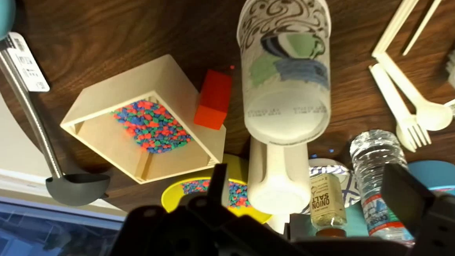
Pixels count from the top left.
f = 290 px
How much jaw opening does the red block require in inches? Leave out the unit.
1.2
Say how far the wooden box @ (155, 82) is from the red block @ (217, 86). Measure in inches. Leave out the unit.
2.5
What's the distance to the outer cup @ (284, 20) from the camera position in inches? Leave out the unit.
8.1
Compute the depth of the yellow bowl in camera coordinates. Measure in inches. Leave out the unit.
17.2
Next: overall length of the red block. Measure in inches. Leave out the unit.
2.5
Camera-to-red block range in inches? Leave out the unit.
12.2
